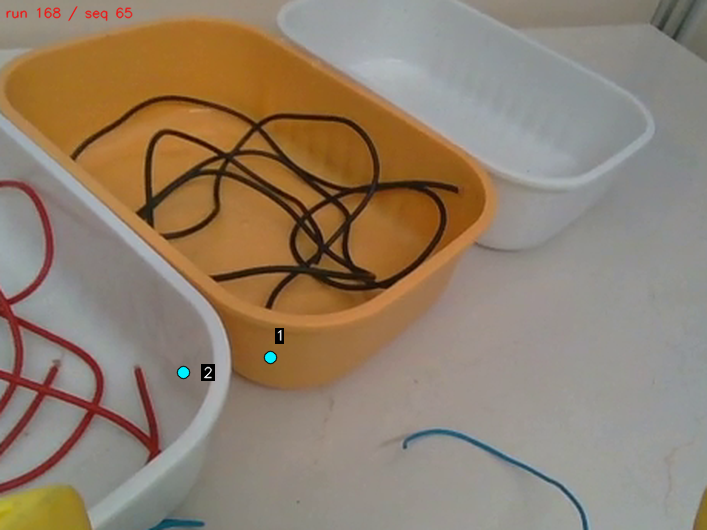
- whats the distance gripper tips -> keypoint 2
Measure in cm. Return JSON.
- {"estimate_cm": 17.5}
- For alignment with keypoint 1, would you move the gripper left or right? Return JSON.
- {"estimate": "left"}
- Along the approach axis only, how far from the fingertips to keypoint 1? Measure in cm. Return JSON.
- {"estimate_cm": 14.0}
